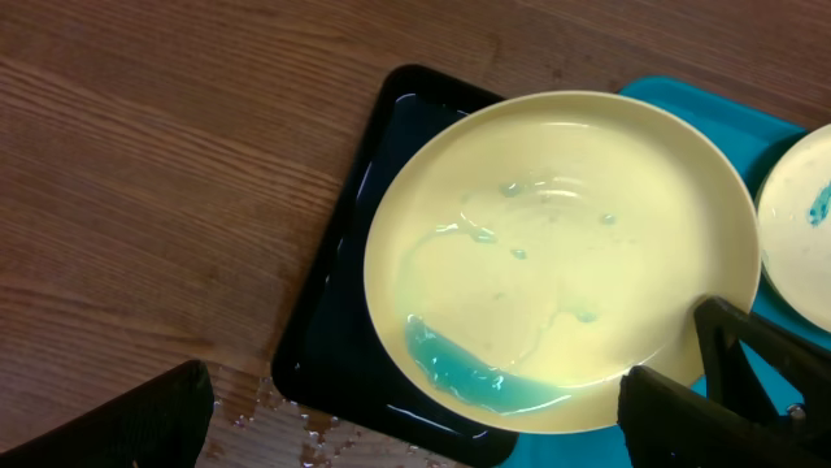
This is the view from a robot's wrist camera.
**Question:** how much further forward from fingertips to the lime-green plate at (558, 247)
[millimeters] Tell me briefly.
**Answer:** Roughly 118 millimetres ahead of the tips.

**Question:** Looking at the gripper, is the lime-green plate at (558, 247) off to its left or its right? Tell me briefly.
**Answer:** Right, judging by the image.

**Question:** Determine the axial distance between the fingertips and the small black tray at (378, 170). [millimeters] Tell me briefly.
**Answer:** 273 millimetres in the pointing direction.

